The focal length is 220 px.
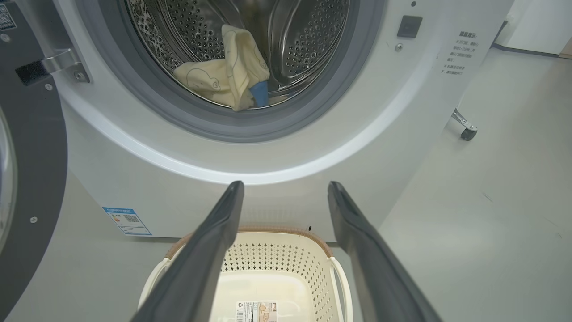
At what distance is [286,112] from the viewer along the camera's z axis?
324mm

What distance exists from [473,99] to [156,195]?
1713 millimetres

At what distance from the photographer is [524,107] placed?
126.2 cm

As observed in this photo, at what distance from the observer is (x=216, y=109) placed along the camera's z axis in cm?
36.3

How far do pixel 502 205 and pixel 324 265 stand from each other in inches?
26.85

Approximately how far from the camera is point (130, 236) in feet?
1.765

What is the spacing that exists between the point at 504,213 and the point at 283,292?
708mm

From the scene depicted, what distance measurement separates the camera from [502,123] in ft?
3.579

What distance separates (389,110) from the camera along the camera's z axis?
0.294 metres

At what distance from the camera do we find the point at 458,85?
0.861 feet

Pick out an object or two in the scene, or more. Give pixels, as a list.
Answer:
- washing machine door [31,156]

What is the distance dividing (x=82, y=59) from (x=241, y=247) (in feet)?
1.267

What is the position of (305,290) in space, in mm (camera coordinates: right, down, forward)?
(43, 282, 453)

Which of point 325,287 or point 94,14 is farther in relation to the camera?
point 325,287

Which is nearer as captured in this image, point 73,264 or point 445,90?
point 445,90

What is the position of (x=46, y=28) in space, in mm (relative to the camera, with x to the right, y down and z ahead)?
(-262, -141, 222)

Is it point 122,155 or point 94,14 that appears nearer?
point 94,14

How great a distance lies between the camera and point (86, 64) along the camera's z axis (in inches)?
10.22
